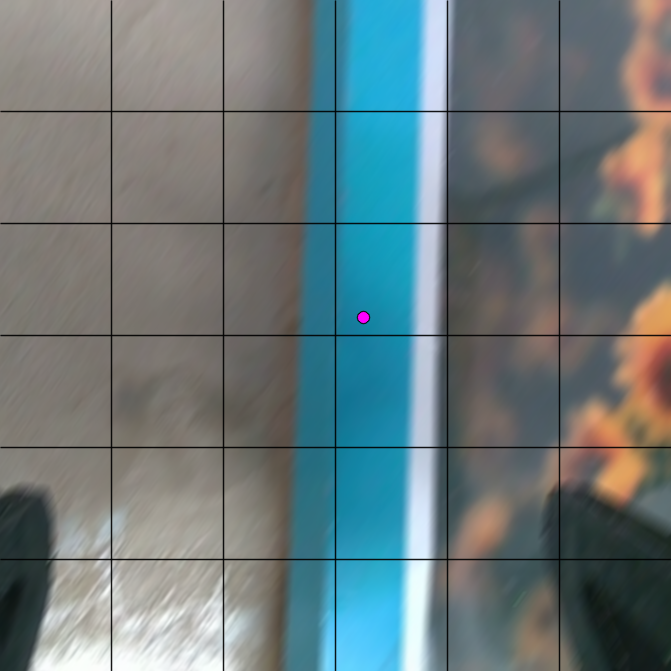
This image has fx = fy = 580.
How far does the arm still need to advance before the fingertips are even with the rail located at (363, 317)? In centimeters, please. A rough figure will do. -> 4
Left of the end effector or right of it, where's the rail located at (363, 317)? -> right
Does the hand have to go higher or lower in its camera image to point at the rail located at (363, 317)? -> up
